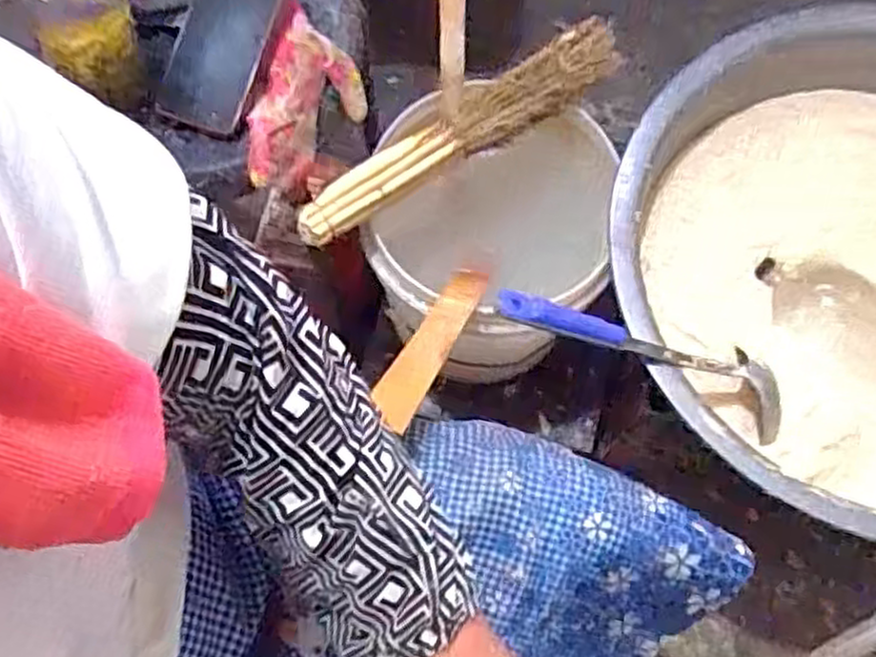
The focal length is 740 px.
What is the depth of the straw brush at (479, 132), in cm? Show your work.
Edge pixels: (297, 222), (615, 41)
Physical span across the line of sight ≈ 34.3 cm
Apparent span = √((615 - 297)² + (222 - 41)²) = 366 px
Depth = focal length · physical span / apparent span = 740 · 34.3 / 366 = 69.3 cm
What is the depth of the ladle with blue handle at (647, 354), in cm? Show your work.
Edge pixels: (500, 292), (779, 429)
Physical span across the line of sight ≈ 26.6 cm
Apparent span = √((779 - 500)² + (429 - 292)²) = 311 px
Depth = focal length · physical span / apparent span = 740 · 26.6 / 311 = 63.3 cm
